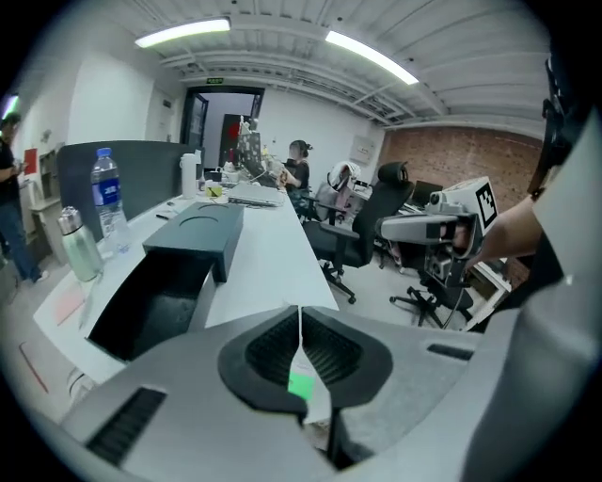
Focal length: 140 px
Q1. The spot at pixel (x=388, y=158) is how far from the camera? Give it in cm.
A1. I'd say 323.0 cm.

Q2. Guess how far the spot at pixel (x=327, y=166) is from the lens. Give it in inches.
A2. It's 138.5 in away.

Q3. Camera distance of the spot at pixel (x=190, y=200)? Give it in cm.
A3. The spot at pixel (x=190, y=200) sits about 53.2 cm away.

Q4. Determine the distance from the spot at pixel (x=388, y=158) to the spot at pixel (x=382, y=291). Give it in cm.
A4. Best guess: 366.2 cm.

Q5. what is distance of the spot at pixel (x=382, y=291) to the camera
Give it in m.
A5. I'd estimate 1.401 m.

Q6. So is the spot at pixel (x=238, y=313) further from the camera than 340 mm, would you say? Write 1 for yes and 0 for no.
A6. 0

